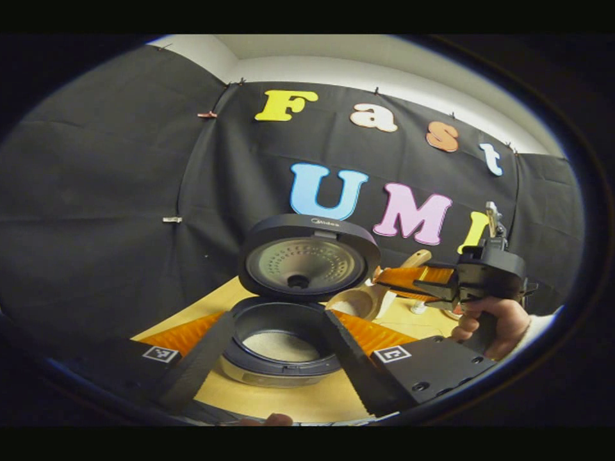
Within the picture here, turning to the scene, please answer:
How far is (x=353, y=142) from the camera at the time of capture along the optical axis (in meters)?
0.803

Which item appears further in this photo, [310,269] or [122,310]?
[122,310]

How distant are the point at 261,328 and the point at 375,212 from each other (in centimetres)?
68.7

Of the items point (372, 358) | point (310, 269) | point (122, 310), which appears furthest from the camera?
point (122, 310)

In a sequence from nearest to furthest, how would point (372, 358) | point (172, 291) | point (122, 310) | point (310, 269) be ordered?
point (372, 358)
point (310, 269)
point (122, 310)
point (172, 291)

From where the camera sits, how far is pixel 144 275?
71.2 centimetres

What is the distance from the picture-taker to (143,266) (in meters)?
0.701

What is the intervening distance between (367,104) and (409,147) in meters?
0.301

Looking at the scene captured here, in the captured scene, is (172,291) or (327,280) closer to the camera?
(327,280)

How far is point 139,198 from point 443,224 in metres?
1.370

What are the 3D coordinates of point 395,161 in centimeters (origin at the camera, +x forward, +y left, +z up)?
(80.4, -40.1, 34.2)

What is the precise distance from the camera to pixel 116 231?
1.779ft

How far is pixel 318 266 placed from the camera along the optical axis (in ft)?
1.205

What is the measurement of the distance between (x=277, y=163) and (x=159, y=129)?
0.564 metres

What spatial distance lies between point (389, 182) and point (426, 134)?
363mm

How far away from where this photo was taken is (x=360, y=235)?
11.35 inches

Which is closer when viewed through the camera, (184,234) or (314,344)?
(314,344)

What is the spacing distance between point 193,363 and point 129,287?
95.9 cm

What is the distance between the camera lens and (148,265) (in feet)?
2.398

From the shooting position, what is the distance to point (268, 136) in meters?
0.810

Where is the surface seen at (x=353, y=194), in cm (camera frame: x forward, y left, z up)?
(84.9, -19.9, 17.1)

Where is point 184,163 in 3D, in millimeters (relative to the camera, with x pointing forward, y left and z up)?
(797, 574, 370)

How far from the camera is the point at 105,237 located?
1.607ft
